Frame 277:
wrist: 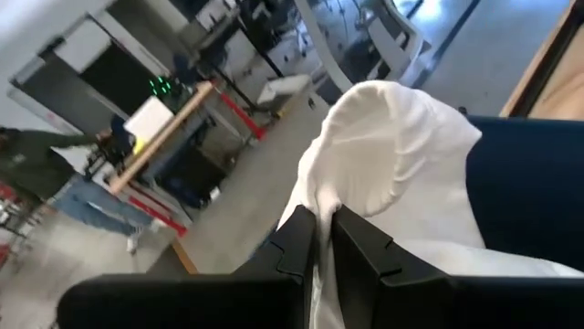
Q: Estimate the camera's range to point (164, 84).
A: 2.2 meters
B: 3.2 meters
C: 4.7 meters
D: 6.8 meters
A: B
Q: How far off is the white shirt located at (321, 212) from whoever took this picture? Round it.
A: 0.1 meters
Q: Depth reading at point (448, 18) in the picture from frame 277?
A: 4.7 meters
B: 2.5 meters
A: B
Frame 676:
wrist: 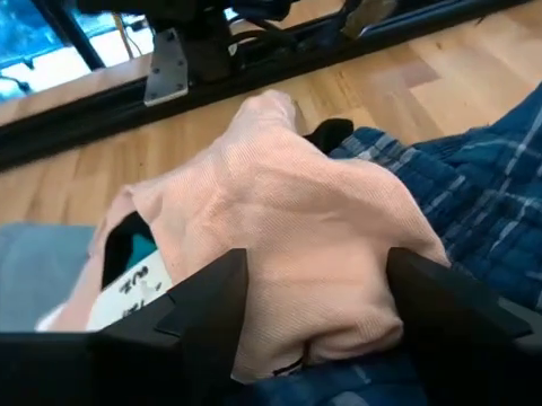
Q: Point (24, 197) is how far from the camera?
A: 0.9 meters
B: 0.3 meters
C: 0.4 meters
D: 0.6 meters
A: C
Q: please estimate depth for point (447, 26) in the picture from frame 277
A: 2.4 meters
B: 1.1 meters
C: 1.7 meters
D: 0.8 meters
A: A
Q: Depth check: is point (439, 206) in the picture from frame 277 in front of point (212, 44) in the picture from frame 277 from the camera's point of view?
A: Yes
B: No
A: A
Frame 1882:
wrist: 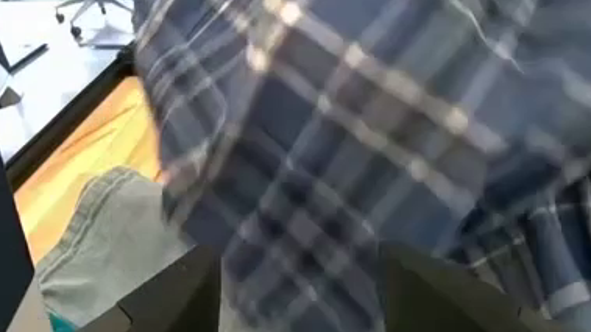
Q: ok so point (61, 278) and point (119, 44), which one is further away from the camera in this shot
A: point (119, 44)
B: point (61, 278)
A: A
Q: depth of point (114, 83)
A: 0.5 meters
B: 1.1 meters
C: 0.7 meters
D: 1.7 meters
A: C
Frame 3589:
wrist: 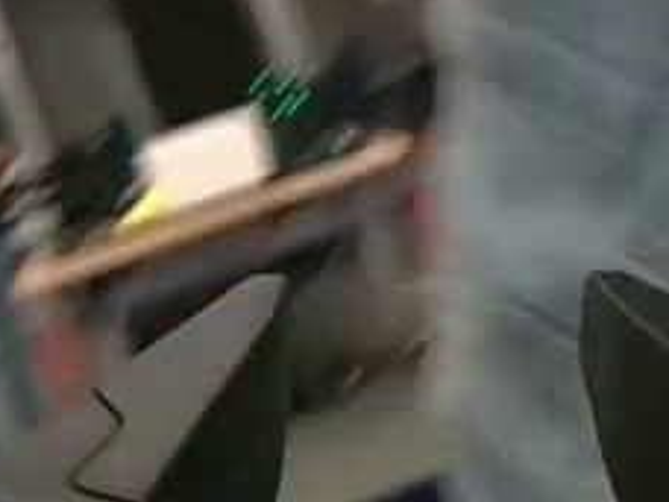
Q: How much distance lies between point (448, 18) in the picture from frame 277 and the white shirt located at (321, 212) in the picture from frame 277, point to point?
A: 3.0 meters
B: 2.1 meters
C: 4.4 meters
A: A
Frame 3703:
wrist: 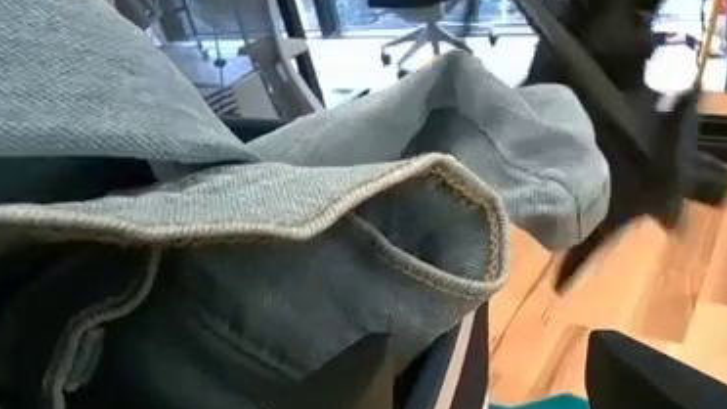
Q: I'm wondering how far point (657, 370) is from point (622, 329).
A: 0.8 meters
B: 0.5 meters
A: B
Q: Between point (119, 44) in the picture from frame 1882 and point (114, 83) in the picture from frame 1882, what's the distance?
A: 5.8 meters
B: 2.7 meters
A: B
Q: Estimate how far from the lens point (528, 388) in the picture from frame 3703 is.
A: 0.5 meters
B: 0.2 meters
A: A
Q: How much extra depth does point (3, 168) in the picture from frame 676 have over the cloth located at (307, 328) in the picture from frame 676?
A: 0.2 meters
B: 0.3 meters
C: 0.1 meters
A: B
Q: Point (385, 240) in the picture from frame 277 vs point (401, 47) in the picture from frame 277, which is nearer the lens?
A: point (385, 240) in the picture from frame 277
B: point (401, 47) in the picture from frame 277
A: A
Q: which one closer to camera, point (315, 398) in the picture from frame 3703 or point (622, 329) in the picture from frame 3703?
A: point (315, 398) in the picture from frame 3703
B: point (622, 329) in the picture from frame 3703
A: A
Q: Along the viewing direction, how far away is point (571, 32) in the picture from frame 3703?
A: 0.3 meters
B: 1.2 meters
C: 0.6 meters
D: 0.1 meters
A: A
